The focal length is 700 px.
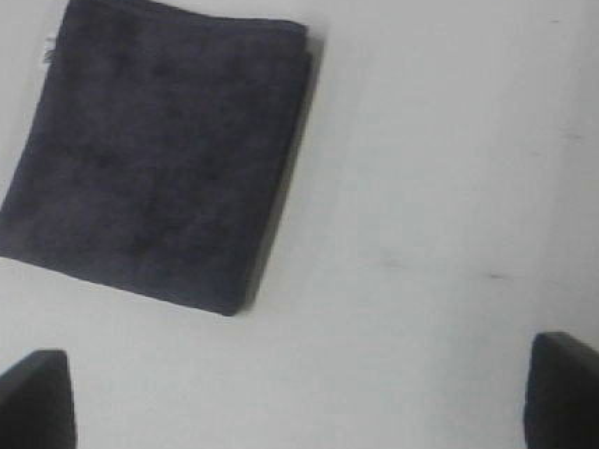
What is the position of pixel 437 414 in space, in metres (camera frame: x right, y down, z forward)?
(0.070, 0.096, 0.356)

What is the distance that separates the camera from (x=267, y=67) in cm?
38.5

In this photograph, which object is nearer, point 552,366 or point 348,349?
point 552,366

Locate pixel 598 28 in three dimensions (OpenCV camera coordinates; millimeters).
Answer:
(165, -108, 389)

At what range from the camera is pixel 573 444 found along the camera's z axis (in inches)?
4.13

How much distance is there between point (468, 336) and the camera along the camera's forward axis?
362mm

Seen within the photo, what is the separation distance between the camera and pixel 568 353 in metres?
0.11

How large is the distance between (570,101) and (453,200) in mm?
84

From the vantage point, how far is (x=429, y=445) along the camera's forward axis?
35.4cm

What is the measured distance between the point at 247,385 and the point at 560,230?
0.18 metres

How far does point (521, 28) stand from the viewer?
0.40m

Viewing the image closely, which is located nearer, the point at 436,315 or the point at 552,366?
the point at 552,366

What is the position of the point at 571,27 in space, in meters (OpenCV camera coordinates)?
(0.151, -0.110, 0.391)

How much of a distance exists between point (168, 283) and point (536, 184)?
204 millimetres

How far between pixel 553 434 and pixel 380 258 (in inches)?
10.51

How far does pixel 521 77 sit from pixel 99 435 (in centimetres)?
30.2

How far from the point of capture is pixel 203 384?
1.234ft

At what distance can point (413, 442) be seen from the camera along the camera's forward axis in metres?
0.35

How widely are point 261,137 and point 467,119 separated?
0.11m

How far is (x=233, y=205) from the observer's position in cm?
37.4

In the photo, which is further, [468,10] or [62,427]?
[468,10]
